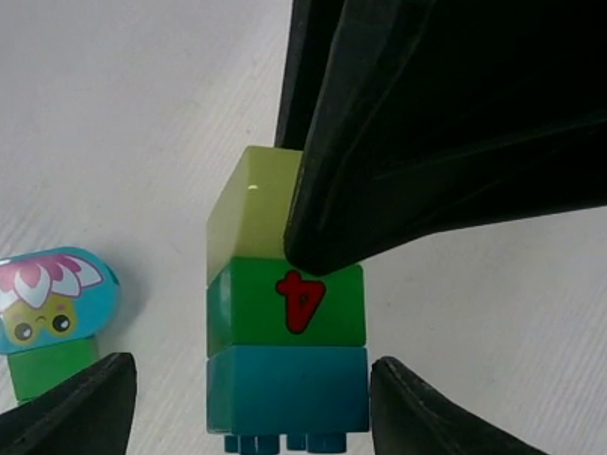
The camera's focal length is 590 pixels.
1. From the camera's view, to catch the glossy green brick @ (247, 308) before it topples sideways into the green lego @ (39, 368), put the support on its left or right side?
left
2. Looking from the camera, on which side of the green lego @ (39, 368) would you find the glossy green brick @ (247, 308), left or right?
right
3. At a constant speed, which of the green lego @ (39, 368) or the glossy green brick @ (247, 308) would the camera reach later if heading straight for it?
the green lego
